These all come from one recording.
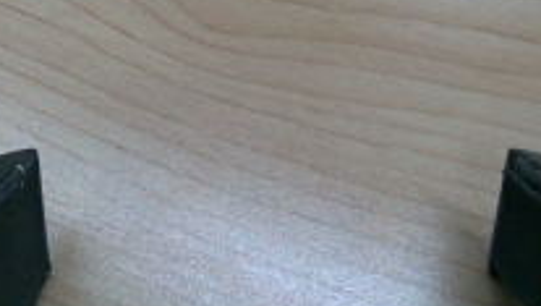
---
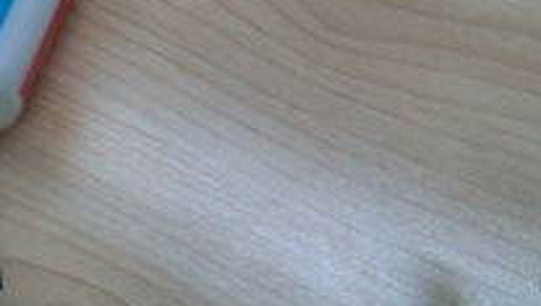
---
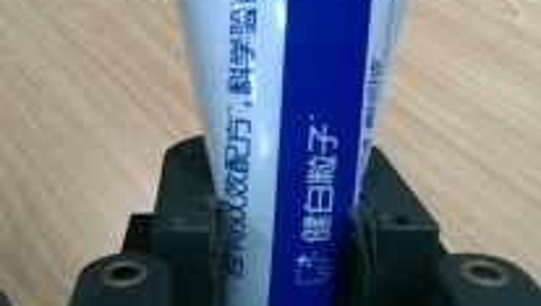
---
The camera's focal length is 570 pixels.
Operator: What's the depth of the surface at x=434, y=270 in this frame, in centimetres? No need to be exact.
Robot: 8 cm
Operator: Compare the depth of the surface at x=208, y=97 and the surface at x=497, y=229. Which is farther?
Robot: The surface at x=497, y=229
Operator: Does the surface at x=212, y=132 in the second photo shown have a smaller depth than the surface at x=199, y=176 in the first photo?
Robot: No
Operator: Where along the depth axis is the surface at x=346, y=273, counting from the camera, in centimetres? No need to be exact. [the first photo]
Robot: 10 cm
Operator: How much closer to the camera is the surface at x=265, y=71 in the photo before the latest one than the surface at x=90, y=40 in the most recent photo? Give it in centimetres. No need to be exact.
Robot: 25 cm
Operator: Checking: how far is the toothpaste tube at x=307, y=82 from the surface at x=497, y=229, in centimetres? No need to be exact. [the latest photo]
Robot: 25 cm
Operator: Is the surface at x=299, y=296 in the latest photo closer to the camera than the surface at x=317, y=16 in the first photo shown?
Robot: Yes
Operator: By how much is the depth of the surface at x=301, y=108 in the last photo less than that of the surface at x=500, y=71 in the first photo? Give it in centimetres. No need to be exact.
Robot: 5 cm
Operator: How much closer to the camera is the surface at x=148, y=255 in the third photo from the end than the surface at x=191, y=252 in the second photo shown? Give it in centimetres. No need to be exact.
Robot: 2 cm
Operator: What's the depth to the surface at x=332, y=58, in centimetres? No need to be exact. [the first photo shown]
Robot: 13 cm
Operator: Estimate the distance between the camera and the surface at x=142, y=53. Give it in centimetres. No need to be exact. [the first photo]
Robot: 12 cm
